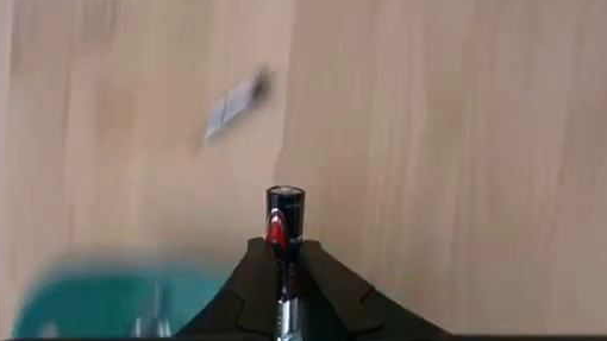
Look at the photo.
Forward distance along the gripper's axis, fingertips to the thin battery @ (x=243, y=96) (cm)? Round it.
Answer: 13
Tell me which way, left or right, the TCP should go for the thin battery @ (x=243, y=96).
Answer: left
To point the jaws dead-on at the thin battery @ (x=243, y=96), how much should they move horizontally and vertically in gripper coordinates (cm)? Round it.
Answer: left: 2 / up: 3
